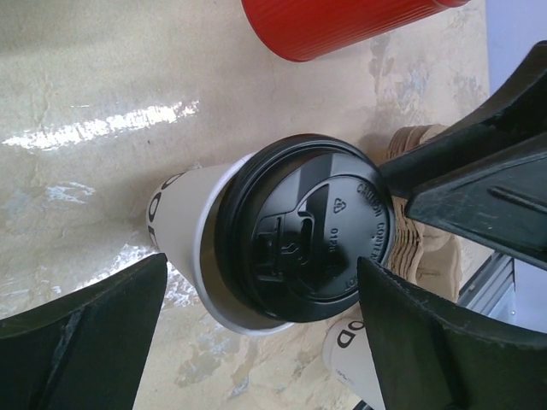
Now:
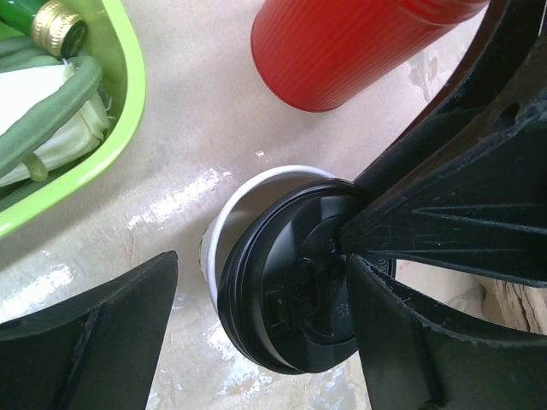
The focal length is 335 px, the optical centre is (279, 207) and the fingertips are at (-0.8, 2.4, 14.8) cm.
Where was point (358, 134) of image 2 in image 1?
[312, 96]
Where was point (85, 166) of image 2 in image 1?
out of view
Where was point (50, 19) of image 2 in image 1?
out of view
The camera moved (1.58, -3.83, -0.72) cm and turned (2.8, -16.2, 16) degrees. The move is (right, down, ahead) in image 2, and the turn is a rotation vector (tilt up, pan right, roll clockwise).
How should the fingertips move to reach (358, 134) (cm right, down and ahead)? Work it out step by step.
Same point in image 1: (312, 96)
Lens distortion: small
Corrected for the turn = (312, 96) rotated by (-2.8, 16.2, -16) degrees = (378, 90)
Disparity in y = 90 − 134 = -44 px
Pixels from centre = 90 − 207 = -117 px
Depth = (focal length × move down − pixels from centre × move ahead) / disparity = (335 × (-3.83) − (-117) × (-0.72)) / (-44) = (-1283.05 − 84.24) / (-44) = -1367.29 / (-44) = 31.1 cm
Right of the camera = (x − centre x) × depth / focal length = (358 − 279) × 31.1 / 335 = 7.3 cm
Down from the camera = (y − centre y) × depth / focal length = (134 − 207) × 31.1 / 335 = -6.8 cm
From the fingertips = (right, down, depth) − fingertips = (7.3, -6.8, 31.1) − (-0.8, 2.4, 14.8) = (8.1, -9.2, 16.3) cm
Between the fingers? no
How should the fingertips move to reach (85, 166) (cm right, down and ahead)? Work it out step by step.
Same point in image 1: out of view, so can't triangulate
Estimated depth ≈ 14.8 cm
Right of the camera = (x − centre x) × depth / focal length = (85 − 279) × 14.8 / 335 = -8.6 cm
Down from the camera = (y − centre y) × depth / focal length = (166 − 207) × 14.8 / 335 = -1.8 cm
From the fingertips = (right, down, depth) − fingertips = (-8.6, -1.8, 14.8) − (-0.8, 2.4, 14.8) = (-7.8, -4.2, 0.0) cm
Between the fingers? no
